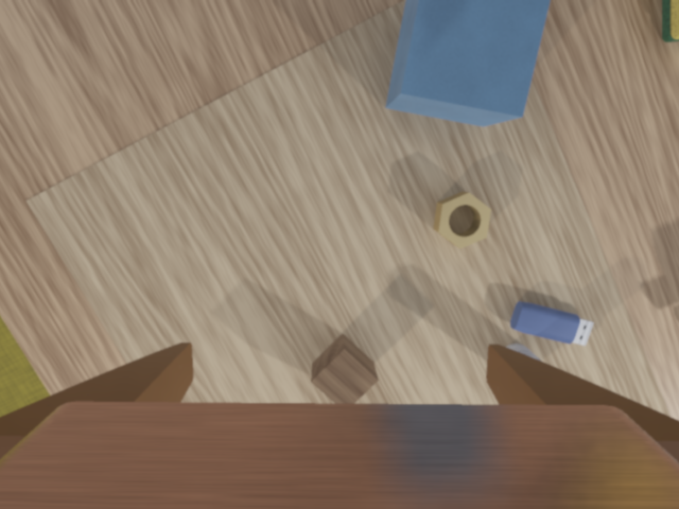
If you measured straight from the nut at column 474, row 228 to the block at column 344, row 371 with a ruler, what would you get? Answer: 4.0 inches
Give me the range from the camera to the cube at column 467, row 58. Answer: 8.2 inches
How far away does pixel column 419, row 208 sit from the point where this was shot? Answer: 10.7 inches
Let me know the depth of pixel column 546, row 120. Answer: 10.5 inches
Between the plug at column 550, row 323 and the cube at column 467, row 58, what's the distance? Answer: 5.9 inches
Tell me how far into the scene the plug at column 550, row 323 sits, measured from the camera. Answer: 10.8 inches
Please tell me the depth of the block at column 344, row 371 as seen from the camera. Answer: 10.2 inches
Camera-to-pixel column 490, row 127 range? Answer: 10.4 inches
